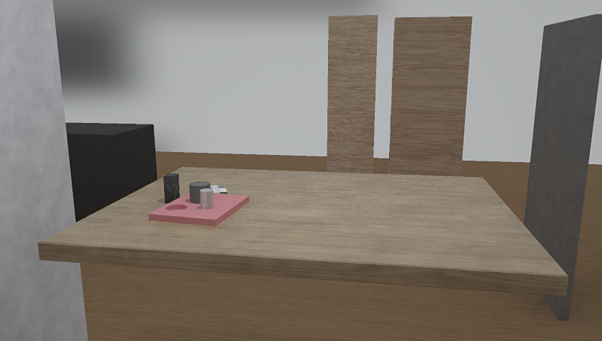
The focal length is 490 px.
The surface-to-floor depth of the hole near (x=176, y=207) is 0.3 inches.
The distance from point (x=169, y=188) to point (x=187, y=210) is 3.9 inches.
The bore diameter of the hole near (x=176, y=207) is 1.5 inches.
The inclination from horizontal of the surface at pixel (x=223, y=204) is 0 degrees.
